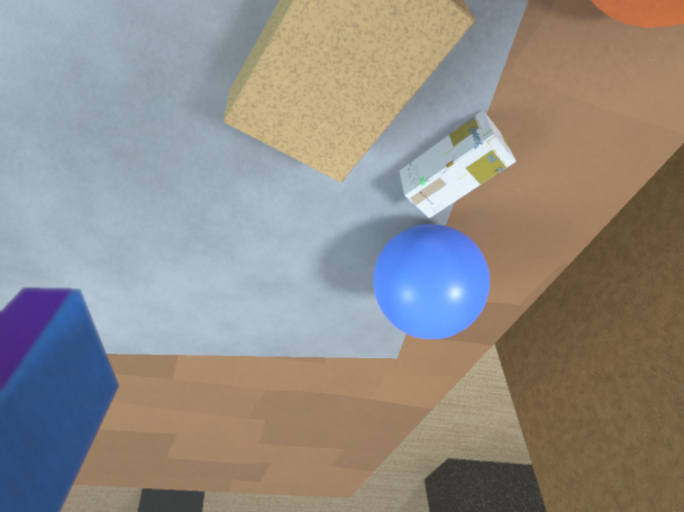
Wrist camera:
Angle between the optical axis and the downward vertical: 46°
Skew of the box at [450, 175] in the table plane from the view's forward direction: 51°
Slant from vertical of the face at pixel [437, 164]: 1°
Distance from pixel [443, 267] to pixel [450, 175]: 47 mm
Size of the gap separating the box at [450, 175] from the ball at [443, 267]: 7 mm
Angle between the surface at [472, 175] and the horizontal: 0°
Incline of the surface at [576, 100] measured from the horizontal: 0°
